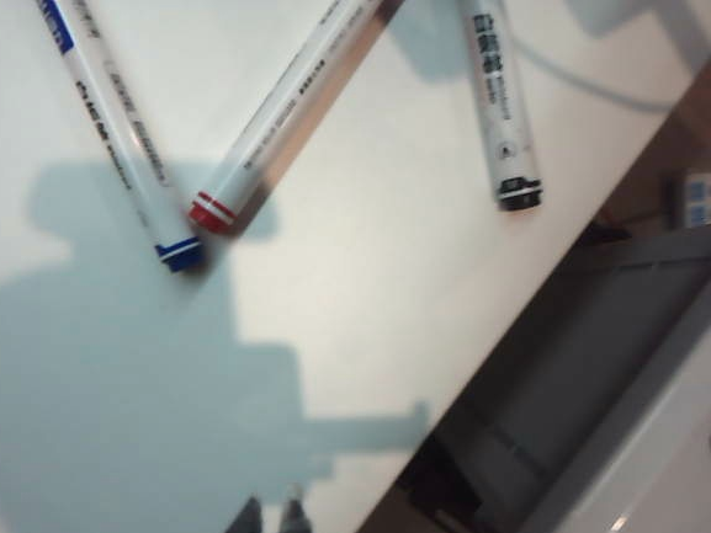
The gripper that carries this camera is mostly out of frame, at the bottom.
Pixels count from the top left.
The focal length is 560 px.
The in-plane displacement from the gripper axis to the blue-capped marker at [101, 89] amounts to 7.0 centimetres to the left and 4.8 centimetres up.
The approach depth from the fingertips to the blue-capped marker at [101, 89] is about 13.9 centimetres.
